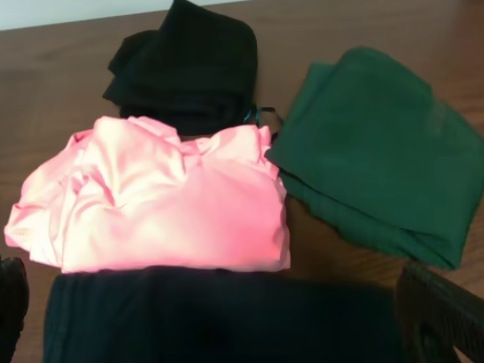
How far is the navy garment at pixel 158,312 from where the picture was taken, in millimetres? 199 millimetres
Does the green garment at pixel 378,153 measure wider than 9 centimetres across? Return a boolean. True
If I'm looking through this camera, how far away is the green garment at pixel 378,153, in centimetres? 23.9 centimetres
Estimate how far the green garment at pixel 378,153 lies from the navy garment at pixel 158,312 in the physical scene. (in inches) 6.5 inches
